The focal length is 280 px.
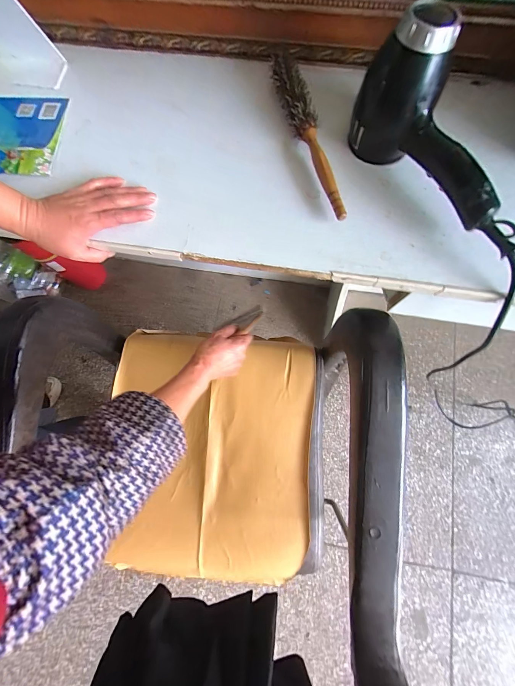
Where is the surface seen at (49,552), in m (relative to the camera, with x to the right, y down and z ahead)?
(-0.129, 0.130, 0.176)

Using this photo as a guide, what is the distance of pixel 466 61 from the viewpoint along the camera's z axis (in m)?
0.383

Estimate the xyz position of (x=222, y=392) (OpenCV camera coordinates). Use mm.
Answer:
(-75, 105, 607)

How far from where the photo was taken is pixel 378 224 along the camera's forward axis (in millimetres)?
357

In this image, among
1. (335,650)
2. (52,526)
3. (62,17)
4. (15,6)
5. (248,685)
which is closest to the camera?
(52,526)

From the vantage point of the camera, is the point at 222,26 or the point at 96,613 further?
the point at 96,613

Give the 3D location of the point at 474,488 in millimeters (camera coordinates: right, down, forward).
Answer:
(736, 492, 984)

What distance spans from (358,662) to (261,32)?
2.769 ft

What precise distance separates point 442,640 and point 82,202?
1452 mm

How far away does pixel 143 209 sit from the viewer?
0.365 m

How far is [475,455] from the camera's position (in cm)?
100.6

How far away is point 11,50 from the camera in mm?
418

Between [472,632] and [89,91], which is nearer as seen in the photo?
[89,91]

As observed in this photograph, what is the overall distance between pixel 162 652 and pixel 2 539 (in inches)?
9.69

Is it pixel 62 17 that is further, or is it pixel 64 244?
pixel 62 17

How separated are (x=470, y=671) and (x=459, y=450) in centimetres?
62.5

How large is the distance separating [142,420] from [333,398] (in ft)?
2.810

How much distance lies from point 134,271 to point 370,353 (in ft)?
3.385

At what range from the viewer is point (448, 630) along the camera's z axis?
2.963 ft

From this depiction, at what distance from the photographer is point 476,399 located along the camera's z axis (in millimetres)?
1045

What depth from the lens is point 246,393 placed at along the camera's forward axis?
0.605m

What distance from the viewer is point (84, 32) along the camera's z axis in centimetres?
41.8

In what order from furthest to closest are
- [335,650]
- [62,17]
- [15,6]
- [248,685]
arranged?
1. [335,650]
2. [62,17]
3. [15,6]
4. [248,685]
